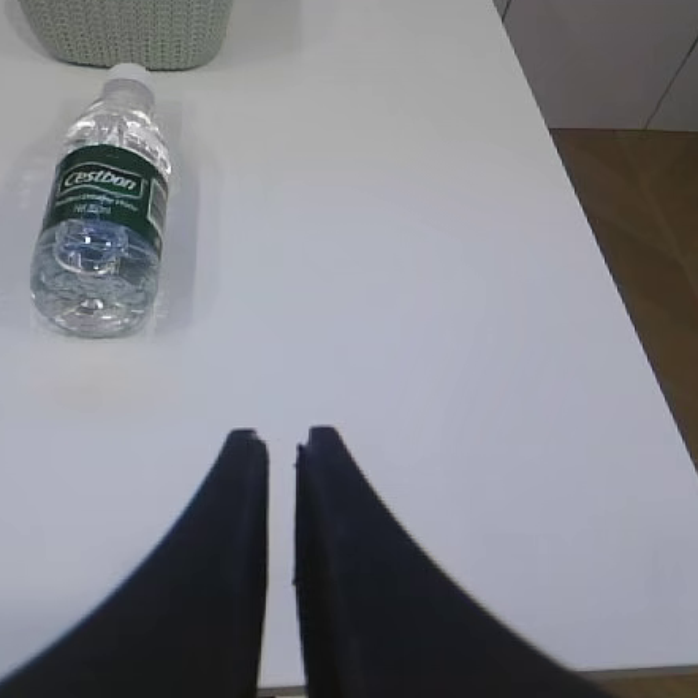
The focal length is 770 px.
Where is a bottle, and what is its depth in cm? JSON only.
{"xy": [102, 222], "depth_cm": 36.8}
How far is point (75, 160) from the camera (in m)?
0.397
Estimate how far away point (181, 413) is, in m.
0.374
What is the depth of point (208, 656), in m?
0.064
